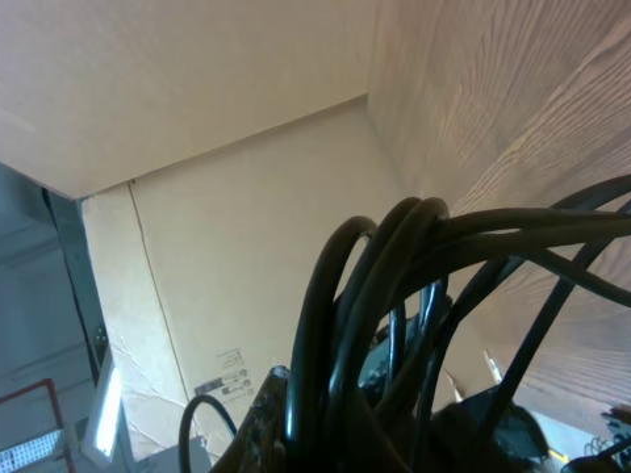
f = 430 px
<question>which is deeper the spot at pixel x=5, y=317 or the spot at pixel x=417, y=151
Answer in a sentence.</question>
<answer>Looking at the spot at pixel x=5, y=317 and the spot at pixel x=417, y=151, the one further back is the spot at pixel x=5, y=317.</answer>
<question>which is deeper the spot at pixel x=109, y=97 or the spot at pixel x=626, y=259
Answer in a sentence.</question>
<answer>Looking at the spot at pixel x=109, y=97 and the spot at pixel x=626, y=259, the one further back is the spot at pixel x=109, y=97.</answer>
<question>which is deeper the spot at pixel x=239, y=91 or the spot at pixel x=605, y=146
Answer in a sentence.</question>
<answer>Looking at the spot at pixel x=239, y=91 and the spot at pixel x=605, y=146, the one further back is the spot at pixel x=239, y=91.</answer>
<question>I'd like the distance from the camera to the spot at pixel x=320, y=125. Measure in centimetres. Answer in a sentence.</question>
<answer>Looking through the camera, the spot at pixel x=320, y=125 is about 111.7 centimeters away.</answer>
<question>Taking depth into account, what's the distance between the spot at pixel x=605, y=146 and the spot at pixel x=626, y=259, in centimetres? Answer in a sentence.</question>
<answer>Measured in 3D, the distance from the spot at pixel x=605, y=146 to the spot at pixel x=626, y=259 is 11.9 centimeters.</answer>
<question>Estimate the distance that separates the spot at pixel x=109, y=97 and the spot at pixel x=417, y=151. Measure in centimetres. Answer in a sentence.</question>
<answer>The straight-line distance between the spot at pixel x=109, y=97 and the spot at pixel x=417, y=151 is 58.6 centimeters.</answer>
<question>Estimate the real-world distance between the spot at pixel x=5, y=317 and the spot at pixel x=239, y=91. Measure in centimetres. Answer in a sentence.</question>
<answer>The spot at pixel x=5, y=317 and the spot at pixel x=239, y=91 are 327.1 centimeters apart.</answer>
